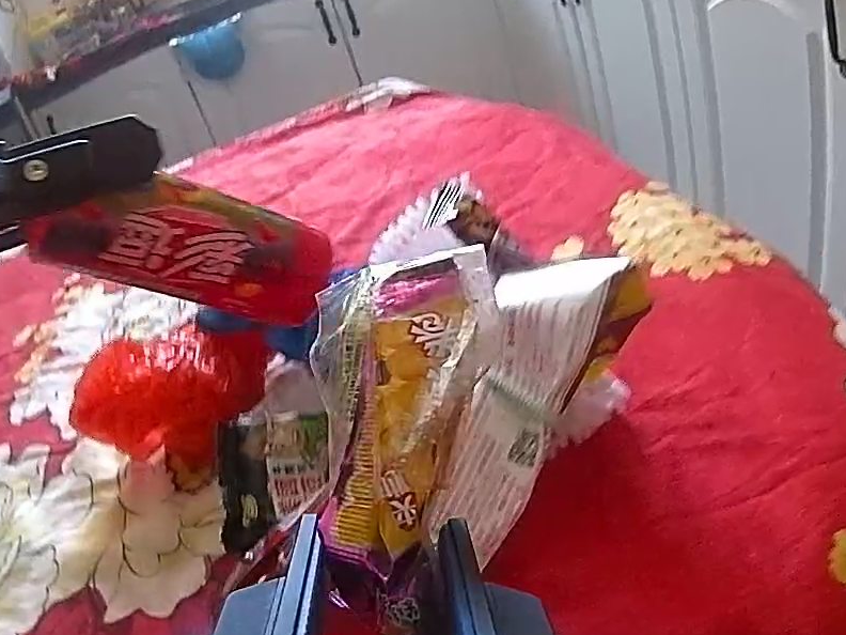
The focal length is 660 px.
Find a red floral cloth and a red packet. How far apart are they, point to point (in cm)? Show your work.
Red floral cloth: at (747, 536), depth ≈ 17.3 cm
Red packet: at (176, 236), depth ≈ 16.9 cm
Offset in the image plane ≈ 18.7 cm
Depth offset = 17.3 - 16.9 = 0.4 cm
Total distance = √(offset in the image plane² + depth offset²) = √(18.7² + 0.4²) = 18.7 cm
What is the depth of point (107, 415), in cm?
25.8
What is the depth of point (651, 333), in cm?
25.5
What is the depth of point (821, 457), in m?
0.179
